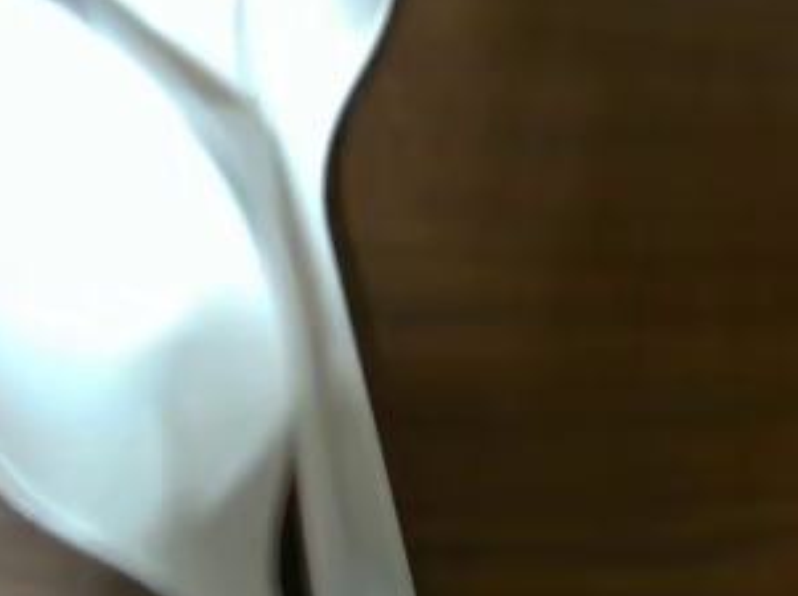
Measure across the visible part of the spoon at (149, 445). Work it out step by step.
Physical size ≈ 3.4 cm
Opposite edges: (20, 510), (291, 375)
Size in pixels = √((291 - 20)² + (510 - 375)²) = 303 px
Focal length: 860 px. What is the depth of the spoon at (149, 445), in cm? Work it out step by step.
Depth = focal length × physical size / size in pixels = 860 × 3.4 / 303 = 9.7 cm
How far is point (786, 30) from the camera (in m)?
0.106
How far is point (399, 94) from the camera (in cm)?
10.2
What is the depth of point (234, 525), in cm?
9.6
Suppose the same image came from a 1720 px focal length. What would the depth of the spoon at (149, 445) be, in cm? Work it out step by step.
Depth = focal length × physical size / size in pixels = 1720 × 3.4 / 303 = 19.3 cm
